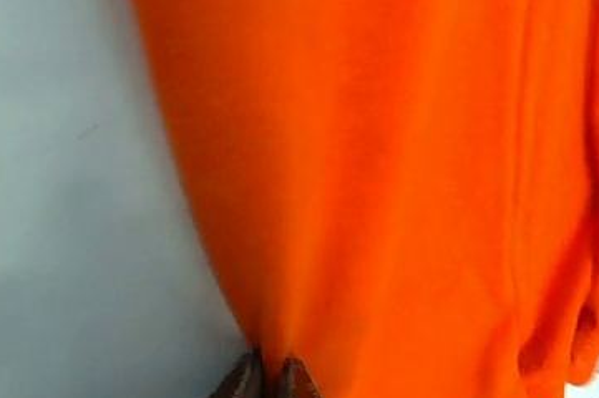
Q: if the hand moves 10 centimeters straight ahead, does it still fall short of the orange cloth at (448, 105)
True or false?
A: false
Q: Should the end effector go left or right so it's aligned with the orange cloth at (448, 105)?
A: It's right for the orange cloth at (448, 105).
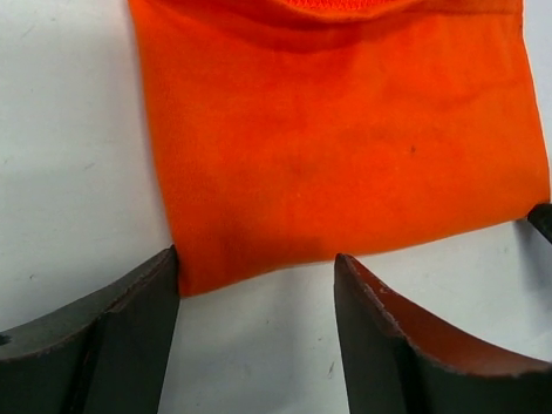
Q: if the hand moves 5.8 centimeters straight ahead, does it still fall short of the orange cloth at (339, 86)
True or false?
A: true
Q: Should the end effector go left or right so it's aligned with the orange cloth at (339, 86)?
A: It's right for the orange cloth at (339, 86).
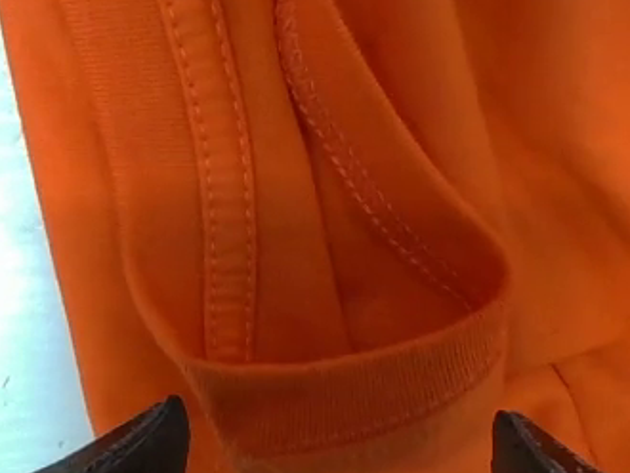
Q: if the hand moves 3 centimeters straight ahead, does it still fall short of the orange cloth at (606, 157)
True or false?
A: true
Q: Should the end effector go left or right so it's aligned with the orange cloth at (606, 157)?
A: It's right for the orange cloth at (606, 157).
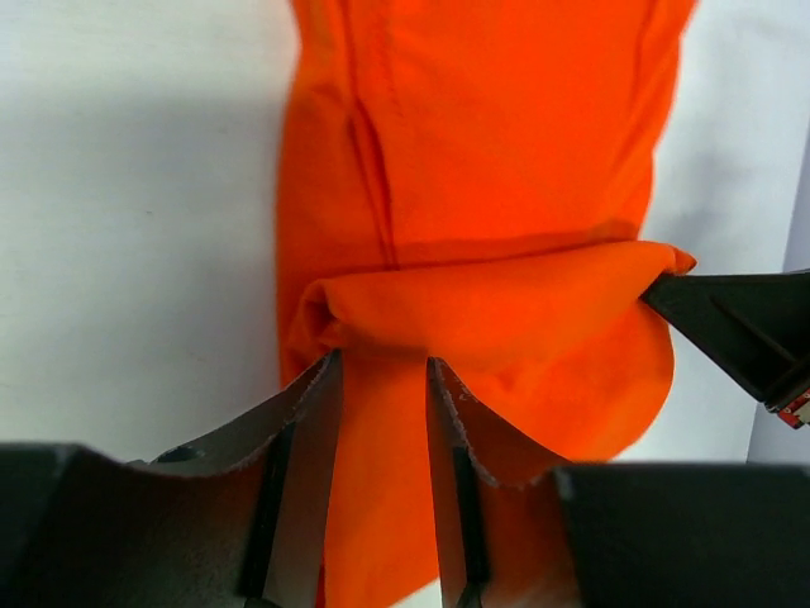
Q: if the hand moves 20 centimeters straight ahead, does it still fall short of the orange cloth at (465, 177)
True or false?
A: false
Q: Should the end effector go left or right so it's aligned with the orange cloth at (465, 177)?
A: It's right for the orange cloth at (465, 177).
